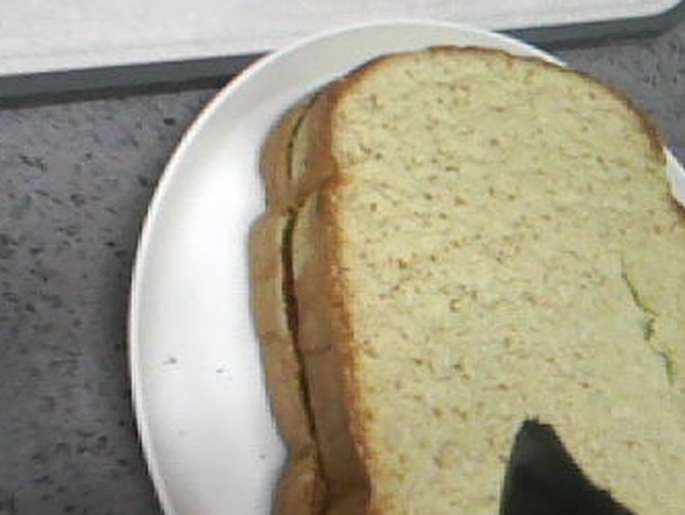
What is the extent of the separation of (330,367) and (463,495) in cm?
3.8

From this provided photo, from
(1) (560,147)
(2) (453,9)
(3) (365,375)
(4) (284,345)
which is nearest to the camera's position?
(3) (365,375)

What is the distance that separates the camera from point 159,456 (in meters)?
0.202

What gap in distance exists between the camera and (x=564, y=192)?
0.821 ft

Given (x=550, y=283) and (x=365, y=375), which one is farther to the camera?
(x=550, y=283)

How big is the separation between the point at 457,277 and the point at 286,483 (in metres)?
0.060

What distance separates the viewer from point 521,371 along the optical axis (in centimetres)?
22.7

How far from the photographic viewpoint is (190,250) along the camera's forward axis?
0.236 meters

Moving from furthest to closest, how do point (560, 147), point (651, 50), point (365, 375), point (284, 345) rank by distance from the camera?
1. point (651, 50)
2. point (560, 147)
3. point (284, 345)
4. point (365, 375)

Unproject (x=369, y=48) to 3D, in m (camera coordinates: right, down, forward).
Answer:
(0.007, -0.054, 0.268)

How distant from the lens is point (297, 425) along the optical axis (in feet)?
0.746

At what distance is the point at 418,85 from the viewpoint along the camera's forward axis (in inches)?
9.52

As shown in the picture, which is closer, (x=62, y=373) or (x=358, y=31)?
(x=62, y=373)

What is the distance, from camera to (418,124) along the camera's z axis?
23.7 centimetres

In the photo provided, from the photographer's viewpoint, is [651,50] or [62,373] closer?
[62,373]

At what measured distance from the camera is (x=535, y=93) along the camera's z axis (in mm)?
257

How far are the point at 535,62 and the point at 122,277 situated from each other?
0.379ft

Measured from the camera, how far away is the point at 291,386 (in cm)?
22.8

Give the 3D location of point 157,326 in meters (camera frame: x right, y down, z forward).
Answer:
(-0.041, 0.015, 0.220)

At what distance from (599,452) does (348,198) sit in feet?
0.260

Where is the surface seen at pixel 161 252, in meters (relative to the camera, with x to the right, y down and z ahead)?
(-0.040, -0.001, 0.223)

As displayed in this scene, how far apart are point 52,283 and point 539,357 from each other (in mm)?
111

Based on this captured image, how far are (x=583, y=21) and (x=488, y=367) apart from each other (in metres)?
0.148
